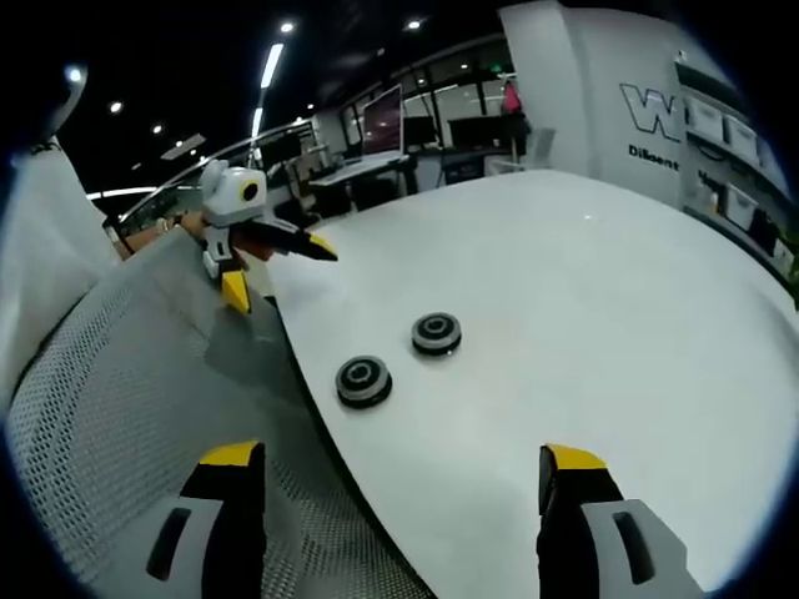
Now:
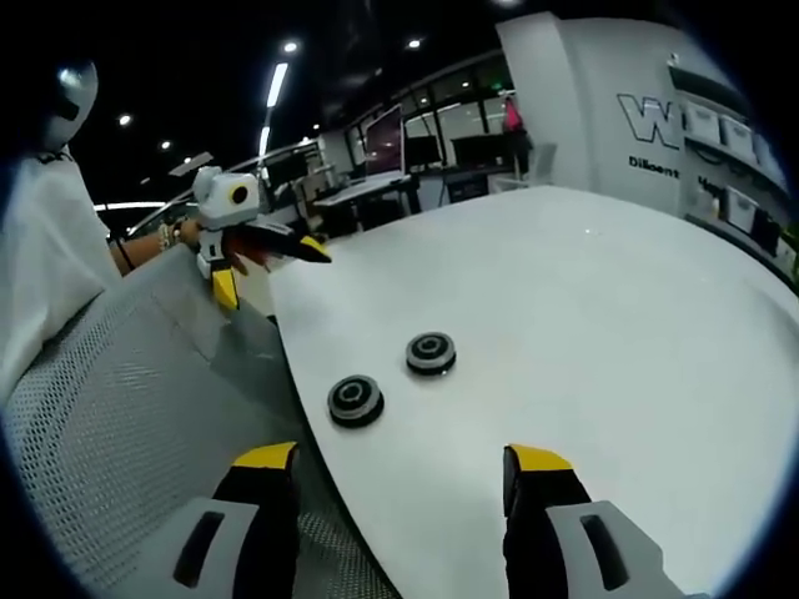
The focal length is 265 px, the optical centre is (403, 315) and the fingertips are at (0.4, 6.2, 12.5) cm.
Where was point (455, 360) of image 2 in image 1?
[460, 340]
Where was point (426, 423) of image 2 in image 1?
[434, 403]
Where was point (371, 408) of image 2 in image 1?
[380, 388]
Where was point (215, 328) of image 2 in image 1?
[211, 310]
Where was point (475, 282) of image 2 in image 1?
[476, 264]
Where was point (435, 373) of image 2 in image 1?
[440, 353]
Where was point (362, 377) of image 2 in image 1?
[370, 357]
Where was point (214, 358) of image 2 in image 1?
[211, 339]
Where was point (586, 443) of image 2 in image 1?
[591, 431]
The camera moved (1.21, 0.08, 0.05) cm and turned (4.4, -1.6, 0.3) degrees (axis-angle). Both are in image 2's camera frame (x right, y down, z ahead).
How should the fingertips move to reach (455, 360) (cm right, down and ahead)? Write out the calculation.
In image 1: (460, 340)
Lens distortion: small
Without the rotation = (460, 340) rotated by (-4.4, 1.6, -0.3) degrees = (469, 361)
Shift in x = 469 − 455 = 14 px
Pixels from centre = 469 − 403 = 66 px
Depth = (focal length × move right − pixels from centre × move ahead) / shift = (265 × 1.21 − 66 × 0.05) / 14 = (320.65 − 3.3) / 14 = 317.35 / 14 = 22.7 cm
Right of the camera ≈ 4.6 cm
Down from the camera ≈ 3.9 cm
From the fingertips = (right, down, depth) − fingertips = (4.6, 3.9, 22.7) − (0.4, 6.2, 12.5) = (4.2, -2.3, 10.2) cm
Between the fingers? no
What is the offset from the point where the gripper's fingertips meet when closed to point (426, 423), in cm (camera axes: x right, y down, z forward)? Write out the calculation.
In image 1: (434, 403)
Lens distortion: small
Without the rotation = (434, 403) rotated by (-4.4, 1.6, -0.3) degrees = (443, 426)
Shift in x = 443 − 426 = 17 px
Pixels from centre = 443 − 403 = 40 px
Depth = (focal length × move right − pixels from centre × move ahead) / shift = (265 × 1.21 − 40 × 0.05) / 17 = (320.65 − 2) / 17 = 318.65 / 17 = 18.7 cm
Right of the camera ≈ 1.8 cm
Down from the camera ≈ 8.1 cm
From the fingertips = (right, down, depth) − fingertips = (1.8, 8.1, 18.7) − (0.4, 6.2, 12.5) = (1.4, 1.9, 6.2) cm
Between the fingers? no
